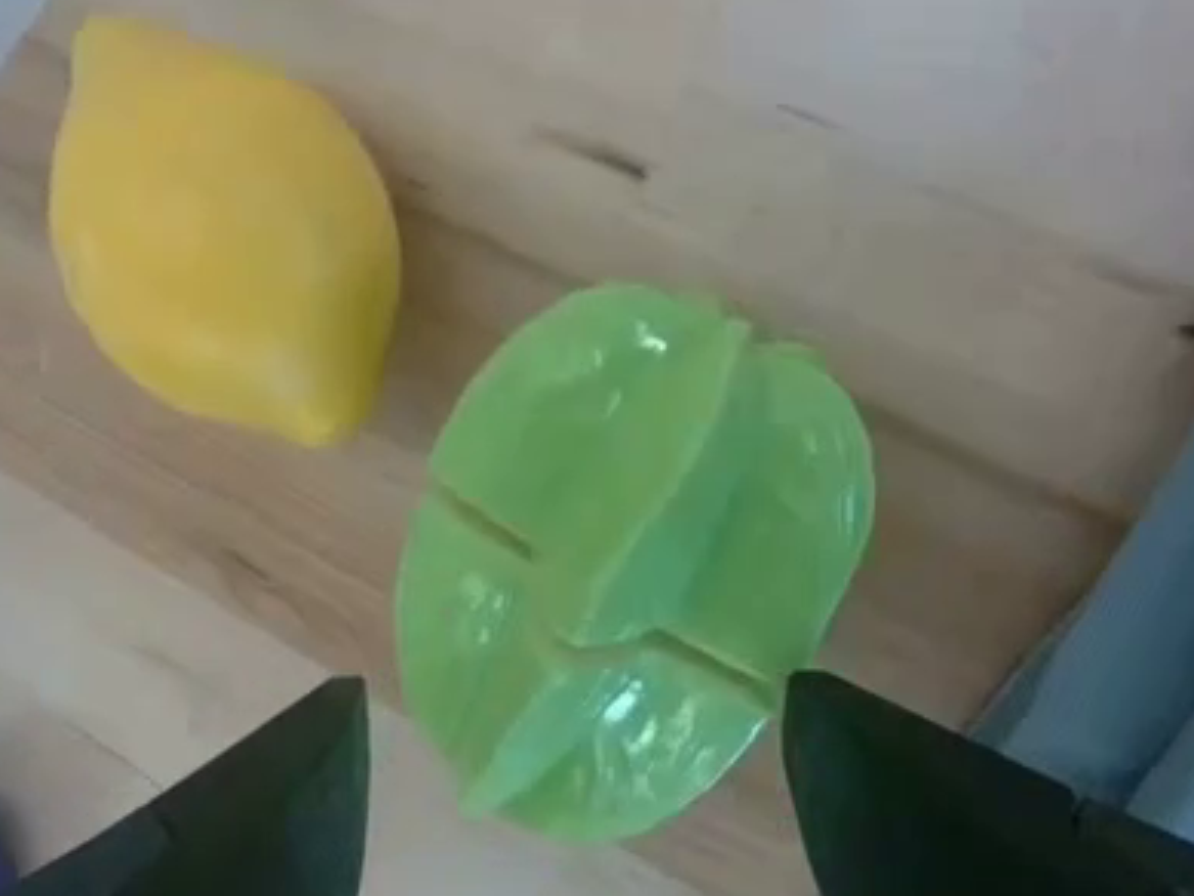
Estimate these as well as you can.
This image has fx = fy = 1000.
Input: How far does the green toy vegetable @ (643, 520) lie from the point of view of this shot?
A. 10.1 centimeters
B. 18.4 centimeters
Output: A
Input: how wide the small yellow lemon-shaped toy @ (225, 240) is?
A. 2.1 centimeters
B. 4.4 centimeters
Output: B
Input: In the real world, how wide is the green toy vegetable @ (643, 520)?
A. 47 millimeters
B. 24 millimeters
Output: A
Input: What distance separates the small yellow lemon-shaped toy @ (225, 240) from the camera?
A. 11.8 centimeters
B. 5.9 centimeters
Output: A
